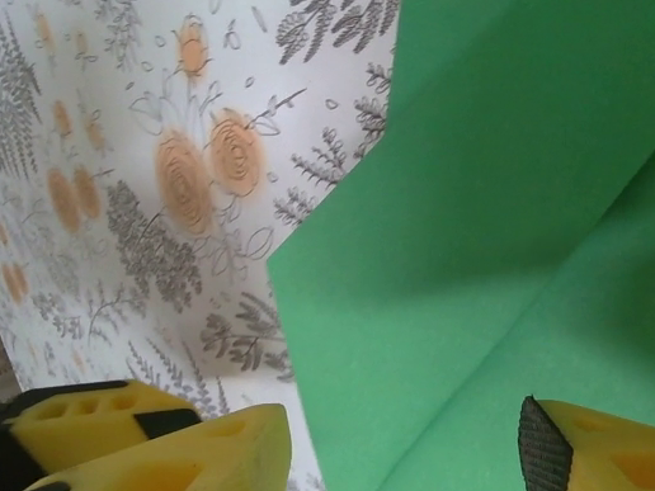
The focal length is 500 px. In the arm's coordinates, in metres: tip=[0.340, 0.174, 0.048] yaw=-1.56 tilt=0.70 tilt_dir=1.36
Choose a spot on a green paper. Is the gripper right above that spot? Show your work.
Green paper: pixel (516, 141)
Spot straight below the gripper: (487, 359)
Offset right in the picture ≈ 0.006 m
Offset up in the picture ≈ 0.051 m
Picture right, in the arm's axes = (cos(yaw), sin(yaw)) = (cos(-1.56), sin(-1.56)) = (0.011, -1.000)
Picture up, in the arm's axes = (-sin(yaw), cos(yaw)) = (1.000, 0.011)
Move = offset right * picture right + offset up * picture up = 0.006 * (0.011, -1.000) + 0.051 * (1.000, 0.011) = (0.051, -0.005) m
Target = tip + move = (0.340, 0.174) + (0.051, -0.005) = (0.391, 0.169) m
Distance to move = sqrt(0.051^2 + (-0.005)^2) = 0.051 m
Lined up (within 0.02 m)? 0.051 >= 0.02, so no
